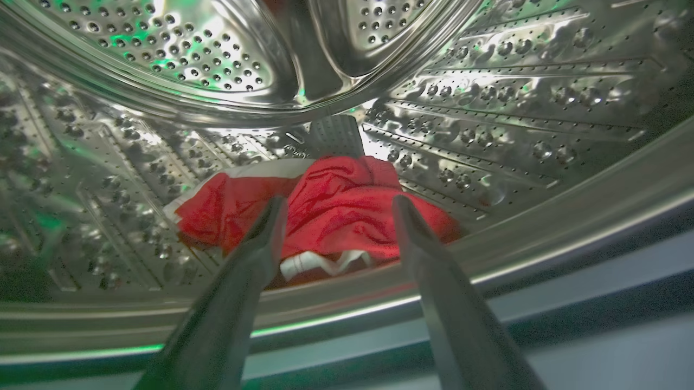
[INFO] larger camera distance the spot at (377, 222) or the spot at (642, 174): The spot at (377, 222).
[INFO] depth order the spot at (576, 307) vs the spot at (300, 347) - farther: The spot at (300, 347).
[INFO] measured depth of the spot at (294, 367): 142 millimeters.
[INFO] depth to the spot at (598, 215): 115 millimeters.
[INFO] depth at the spot at (374, 335): 149 millimeters.
[INFO] distance from the spot at (576, 307) to the spot at (377, 222): 115 millimeters.
